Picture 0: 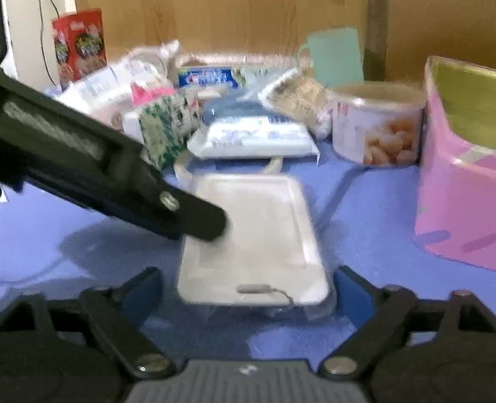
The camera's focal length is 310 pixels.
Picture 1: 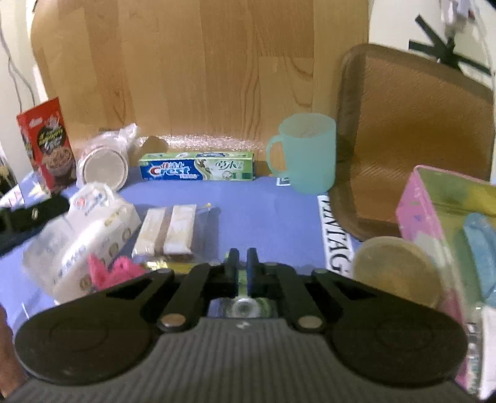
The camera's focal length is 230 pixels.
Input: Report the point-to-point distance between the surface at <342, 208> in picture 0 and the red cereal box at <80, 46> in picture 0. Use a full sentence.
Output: The direct distance between the surface at <342, 208> in picture 0 and the red cereal box at <80, 46> in picture 0 works out to 0.590 m.
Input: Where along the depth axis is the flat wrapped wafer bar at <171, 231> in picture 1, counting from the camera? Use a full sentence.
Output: Looking through the camera, the flat wrapped wafer bar at <171, 231> in picture 1 is about 0.233 m away.
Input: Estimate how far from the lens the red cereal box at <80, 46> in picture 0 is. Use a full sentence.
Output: The camera's distance to the red cereal box at <80, 46> in picture 0 comes out to 0.513 m.
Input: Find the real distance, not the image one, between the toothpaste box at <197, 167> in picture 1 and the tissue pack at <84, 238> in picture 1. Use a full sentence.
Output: In the real scene, the toothpaste box at <197, 167> in picture 1 and the tissue pack at <84, 238> in picture 1 are separated by 0.212 m, point to point.
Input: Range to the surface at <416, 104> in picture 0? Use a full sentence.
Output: Seen from the camera, the surface at <416, 104> in picture 0 lies at a depth of 0.213 m.
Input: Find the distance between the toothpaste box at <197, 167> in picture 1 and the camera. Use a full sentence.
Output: Seen from the camera, the toothpaste box at <197, 167> in picture 1 lies at a depth of 0.367 m.
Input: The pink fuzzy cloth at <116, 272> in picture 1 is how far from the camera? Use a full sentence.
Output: Seen from the camera, the pink fuzzy cloth at <116, 272> in picture 1 lies at a depth of 0.168 m.
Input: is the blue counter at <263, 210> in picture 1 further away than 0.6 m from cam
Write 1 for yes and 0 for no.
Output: 0
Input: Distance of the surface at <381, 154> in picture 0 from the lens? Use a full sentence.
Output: The z-distance from the camera to the surface at <381, 154> in picture 0 is 0.233 m.
